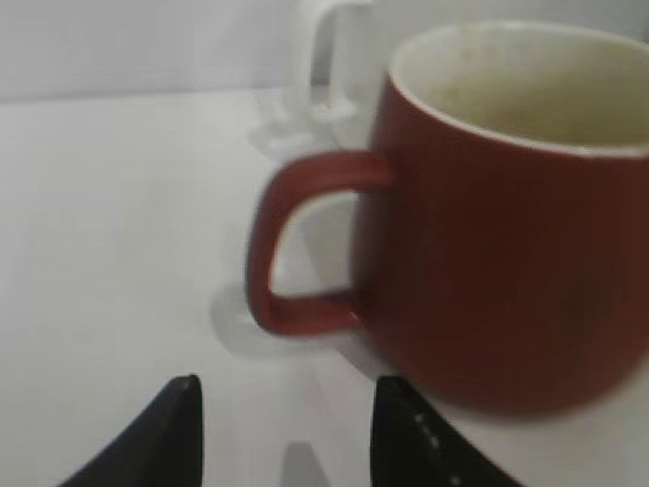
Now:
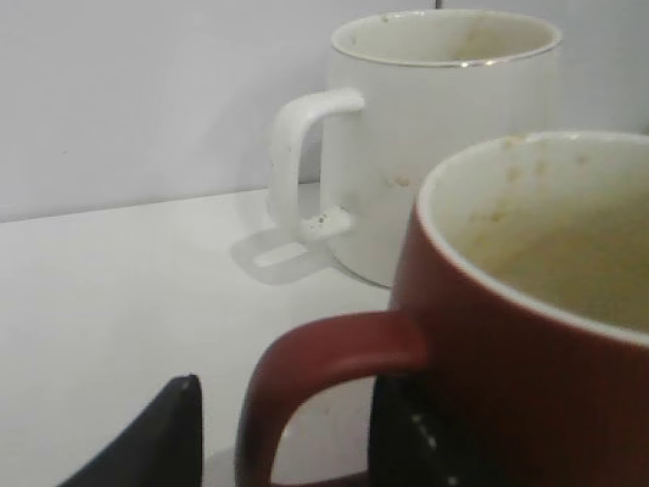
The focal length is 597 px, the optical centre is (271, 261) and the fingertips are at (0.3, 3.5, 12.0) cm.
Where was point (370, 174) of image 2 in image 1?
[374, 65]
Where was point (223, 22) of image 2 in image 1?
out of view
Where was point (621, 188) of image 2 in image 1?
[555, 70]
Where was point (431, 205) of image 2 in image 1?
[401, 70]
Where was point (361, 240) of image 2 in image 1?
[361, 126]
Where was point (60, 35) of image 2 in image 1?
out of view
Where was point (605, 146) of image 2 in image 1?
[540, 36]
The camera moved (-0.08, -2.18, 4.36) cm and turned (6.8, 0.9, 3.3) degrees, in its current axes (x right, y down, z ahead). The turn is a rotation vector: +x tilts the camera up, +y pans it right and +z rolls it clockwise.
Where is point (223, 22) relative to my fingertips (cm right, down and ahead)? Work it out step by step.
In image 1: out of view, so can't triangulate
Estimated depth ≈ 26.6 cm
Right of the camera ≈ -2.1 cm
Down from the camera ≈ -10.5 cm
From the fingertips = (right, down, depth) − fingertips = (-2.1, -10.5, 26.6) − (0.3, 3.5, 12.0) = (-2.4, -14.0, 14.6) cm
If I closed now, would that point be between the fingertips? no
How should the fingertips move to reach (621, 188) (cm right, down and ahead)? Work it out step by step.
In image 1: (555, 70)
Lens distortion: small
Corrected for the turn = (555, 70) rotated by (-6.8, -0.9, -3.3) degrees = (526, 132)
Shift in x = 526 − 621 = -95 px
Pixels from centre = 526 − 271 = 255 px
Depth = (focal length × move right − pixels from centre × move ahead) / shift = (597 × (-0.08) − 255 × 4.36) / (-95) = (-47.76 − 1111.8) / (-95) = -1159.56 / (-95) = 12.2 cm
Right of the camera = (x − centre x) × depth / focal length = (621 − 271) × 12.2 / 597 = 7.2 cm
Down from the camera = (y − centre y) × depth / focal length = (188 − 261) × 12.2 / 597 = -1.5 cm
From the fingertips = (right, down, depth) − fingertips = (7.2, -1.5, 12.2) − (0.3, 3.5, 12.0) = (6.9, -5.0, 0.2) cm
If I closed now, would that point be between the fingertips? no
